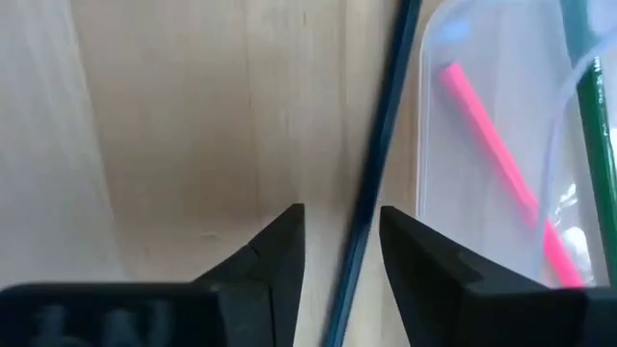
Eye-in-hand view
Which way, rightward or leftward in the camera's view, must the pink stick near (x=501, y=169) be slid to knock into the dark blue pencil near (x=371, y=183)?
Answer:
leftward
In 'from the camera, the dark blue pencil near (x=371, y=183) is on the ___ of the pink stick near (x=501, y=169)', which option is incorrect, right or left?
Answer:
right
